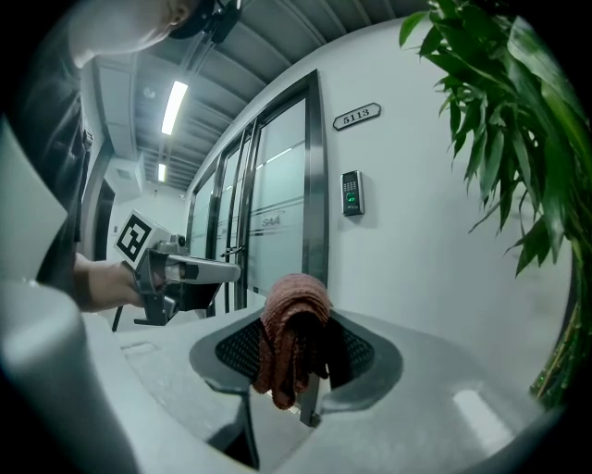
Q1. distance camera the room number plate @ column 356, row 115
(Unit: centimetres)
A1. 56.7 centimetres

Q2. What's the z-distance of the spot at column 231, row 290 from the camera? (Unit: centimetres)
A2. 120.2 centimetres

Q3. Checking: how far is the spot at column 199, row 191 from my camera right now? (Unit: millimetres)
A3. 3012 millimetres

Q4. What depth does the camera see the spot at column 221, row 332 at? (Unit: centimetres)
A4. 5.2 centimetres

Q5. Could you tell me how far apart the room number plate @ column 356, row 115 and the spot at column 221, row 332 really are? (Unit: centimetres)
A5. 92.5 centimetres

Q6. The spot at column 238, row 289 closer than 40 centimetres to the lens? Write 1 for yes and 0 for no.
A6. 0

